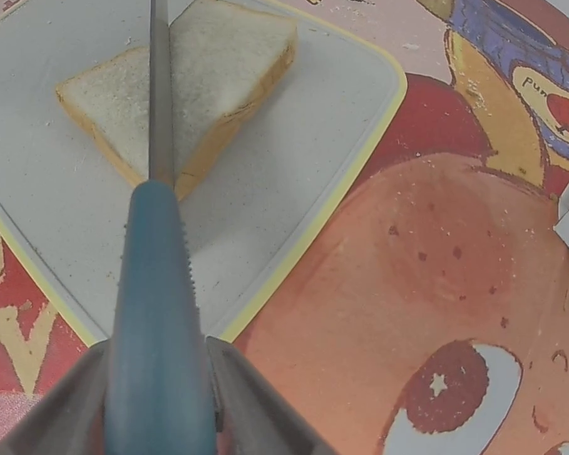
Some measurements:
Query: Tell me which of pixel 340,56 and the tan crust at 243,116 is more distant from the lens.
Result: That's pixel 340,56.
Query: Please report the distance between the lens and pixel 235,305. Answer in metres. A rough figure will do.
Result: Around 0.12 m.
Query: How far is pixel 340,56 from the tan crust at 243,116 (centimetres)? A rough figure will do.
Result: Approximately 8 cm.
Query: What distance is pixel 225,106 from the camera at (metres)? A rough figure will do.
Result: It's roughly 0.12 m from the lens.
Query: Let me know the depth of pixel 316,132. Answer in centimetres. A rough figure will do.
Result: Roughly 15 cm from the viewpoint.
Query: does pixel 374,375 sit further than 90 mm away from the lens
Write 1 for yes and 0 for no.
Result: 1
